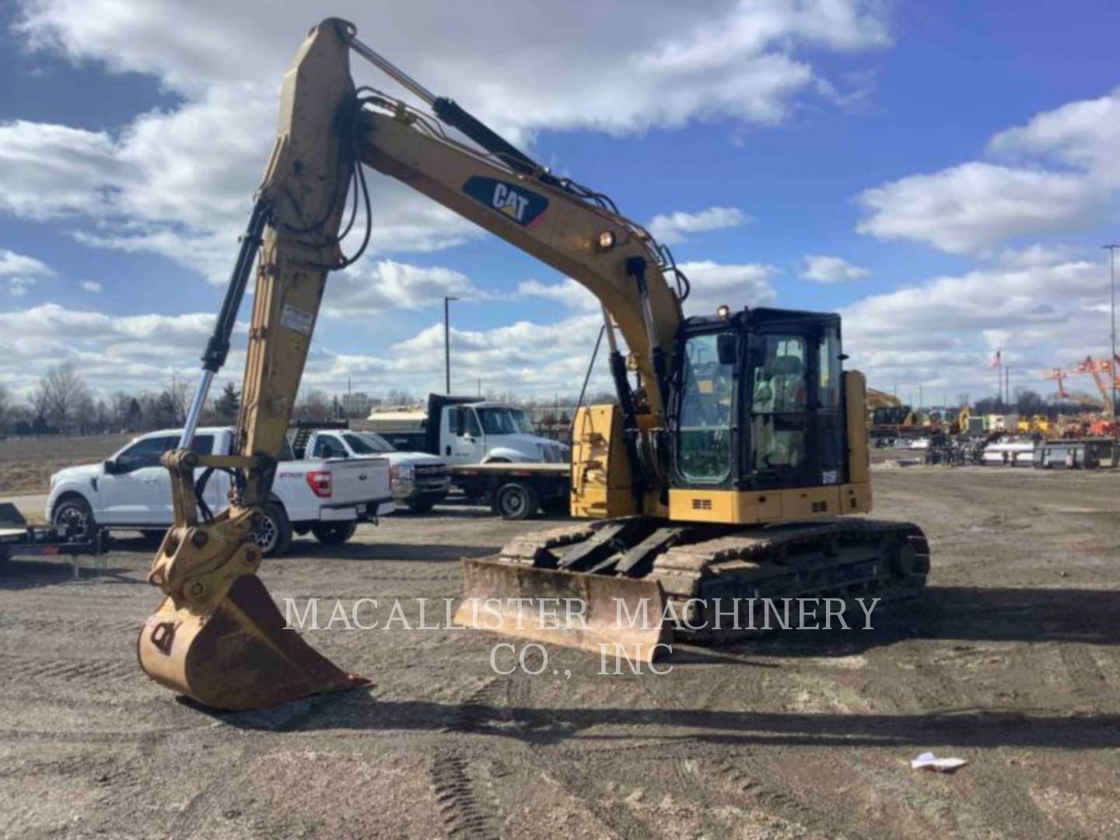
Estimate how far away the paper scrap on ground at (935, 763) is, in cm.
546.1
